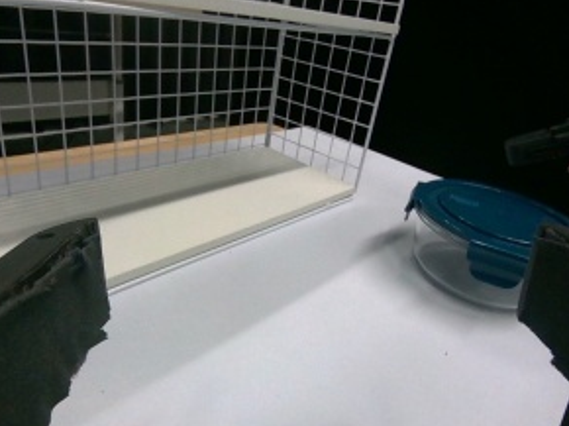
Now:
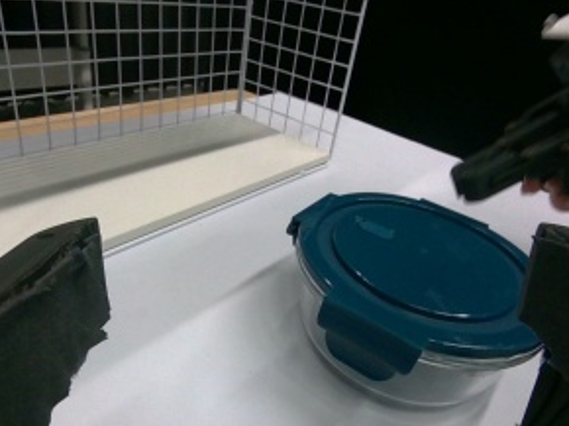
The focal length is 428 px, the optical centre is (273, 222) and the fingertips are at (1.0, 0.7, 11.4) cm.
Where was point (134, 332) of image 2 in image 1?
[170, 353]
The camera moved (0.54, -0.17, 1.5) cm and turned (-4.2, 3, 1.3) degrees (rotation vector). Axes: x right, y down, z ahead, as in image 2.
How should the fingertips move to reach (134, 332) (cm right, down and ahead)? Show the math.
Match in image 1: (170, 353)
Lens distortion: small
Corrected for the turn = (170, 353) rotated by (4.2, -3, -1.3) degrees = (151, 323)
Disparity in x = 151 - 134 = 17 px
Pixels from centre = 151 - 273 = -122 px
Depth = (focal length · move right - pixels from centre · move ahead) / disparity = (428 · 0.54 - (-122) · 1.5) / 17 = (231.12 - (-183)) / 17 = 414.12 / 17 = 24.4 cm
Right of the camera = (x - centre x) · depth / focal length = (134 - 273) · 24.4 / 428 = -7.9 cm
Down from the camera = (y - centre y) · depth / focal length = (332 - 222) · 24.4 / 428 = 6.3 cm
From the fingertips = (right, down, depth) - fingertips = (-7.9, 6.3, 24.4) - (1.0, 0.7, 11.4) = (-8.9, 5.6, 13.0) cm
Would closing now pinch that exact spot? no
